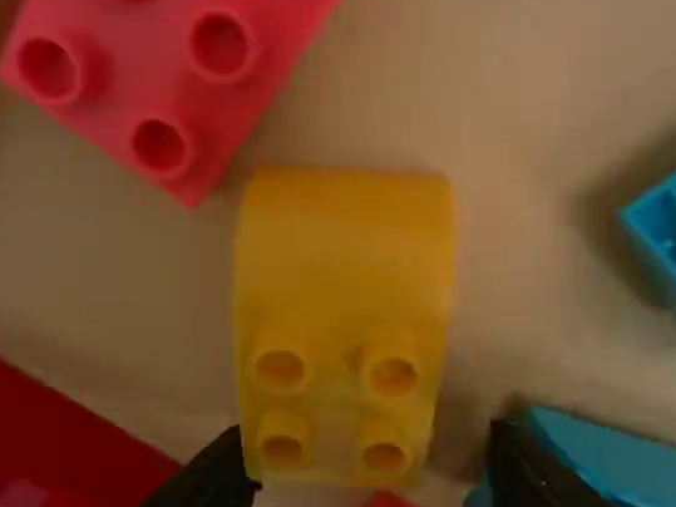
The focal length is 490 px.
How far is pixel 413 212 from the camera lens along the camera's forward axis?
7.3 centimetres

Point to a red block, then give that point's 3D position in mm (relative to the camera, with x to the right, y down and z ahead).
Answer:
[173, 67], at (-23, -26, 70)

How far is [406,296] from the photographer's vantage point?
71 millimetres

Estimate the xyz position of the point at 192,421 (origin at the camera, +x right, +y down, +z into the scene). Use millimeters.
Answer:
(-33, 39, 113)

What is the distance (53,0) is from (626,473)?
4.62 inches

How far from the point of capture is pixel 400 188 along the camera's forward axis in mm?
76

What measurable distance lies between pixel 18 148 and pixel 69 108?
2.1cm

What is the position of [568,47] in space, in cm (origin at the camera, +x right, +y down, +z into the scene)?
(3.5, -3.2, 7.3)

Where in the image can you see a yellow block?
(341, 329)

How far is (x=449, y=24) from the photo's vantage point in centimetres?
7.3

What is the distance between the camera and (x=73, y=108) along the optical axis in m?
0.07

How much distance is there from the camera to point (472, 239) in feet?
0.29

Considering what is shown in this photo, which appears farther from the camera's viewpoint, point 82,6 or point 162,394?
point 162,394

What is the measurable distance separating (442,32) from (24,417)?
106mm

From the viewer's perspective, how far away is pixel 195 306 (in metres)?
0.10

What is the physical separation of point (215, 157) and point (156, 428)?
2.80 inches

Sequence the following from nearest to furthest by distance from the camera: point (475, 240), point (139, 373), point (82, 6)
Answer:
point (82, 6) → point (475, 240) → point (139, 373)

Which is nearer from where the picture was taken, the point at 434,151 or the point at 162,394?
the point at 434,151

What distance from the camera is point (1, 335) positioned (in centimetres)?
10.6
